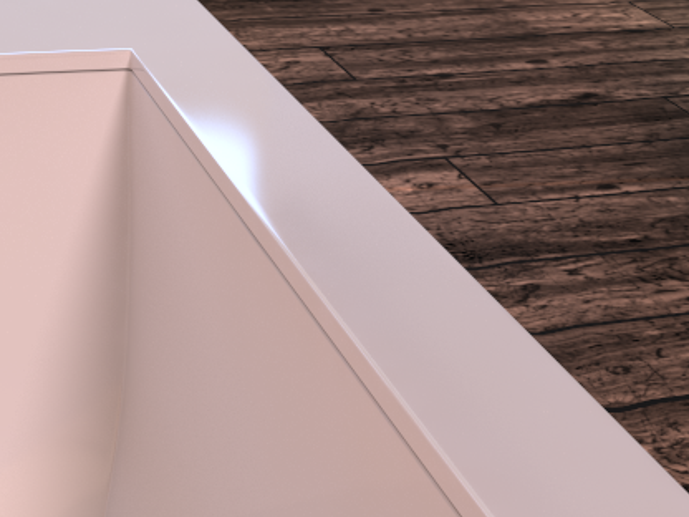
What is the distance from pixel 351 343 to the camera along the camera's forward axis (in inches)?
28.5

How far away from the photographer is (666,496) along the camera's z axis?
63cm

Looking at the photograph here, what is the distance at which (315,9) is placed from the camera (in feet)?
11.3

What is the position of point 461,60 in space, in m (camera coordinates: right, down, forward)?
(0.25, -0.43, 3.20)

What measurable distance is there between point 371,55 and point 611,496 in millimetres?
2616

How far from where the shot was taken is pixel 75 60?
1.07 metres

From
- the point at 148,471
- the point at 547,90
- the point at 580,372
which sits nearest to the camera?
the point at 148,471

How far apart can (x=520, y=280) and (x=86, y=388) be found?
4.00 feet

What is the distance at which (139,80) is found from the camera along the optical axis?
106 centimetres

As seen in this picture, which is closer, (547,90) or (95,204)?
(95,204)

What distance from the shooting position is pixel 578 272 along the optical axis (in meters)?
2.32

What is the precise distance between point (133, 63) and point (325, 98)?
1.85 meters

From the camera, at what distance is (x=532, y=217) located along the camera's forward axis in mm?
2487

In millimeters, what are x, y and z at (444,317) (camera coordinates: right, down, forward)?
(51, 30, 752)

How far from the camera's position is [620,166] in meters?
2.72

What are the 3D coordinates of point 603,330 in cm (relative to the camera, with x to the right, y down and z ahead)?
(38, 11, 215)

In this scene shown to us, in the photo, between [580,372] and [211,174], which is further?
[580,372]

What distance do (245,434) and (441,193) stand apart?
1680 mm

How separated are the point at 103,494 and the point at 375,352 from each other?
513 mm

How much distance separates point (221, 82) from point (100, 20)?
6.2 inches

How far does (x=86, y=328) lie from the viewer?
114cm

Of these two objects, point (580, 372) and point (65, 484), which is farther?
point (580, 372)

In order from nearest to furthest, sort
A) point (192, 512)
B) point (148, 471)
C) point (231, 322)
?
point (231, 322) < point (192, 512) < point (148, 471)
